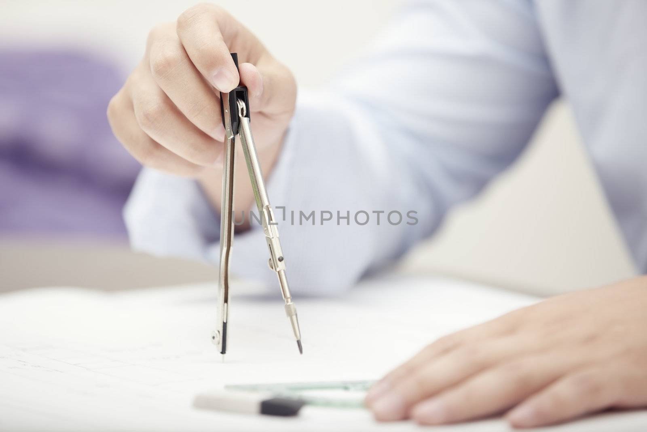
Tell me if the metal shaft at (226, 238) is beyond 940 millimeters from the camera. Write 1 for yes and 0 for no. 0
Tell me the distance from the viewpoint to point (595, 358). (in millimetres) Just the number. 373
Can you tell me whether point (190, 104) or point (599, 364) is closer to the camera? point (599, 364)
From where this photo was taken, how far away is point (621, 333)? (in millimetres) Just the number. 388
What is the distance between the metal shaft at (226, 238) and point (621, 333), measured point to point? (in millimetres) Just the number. 180
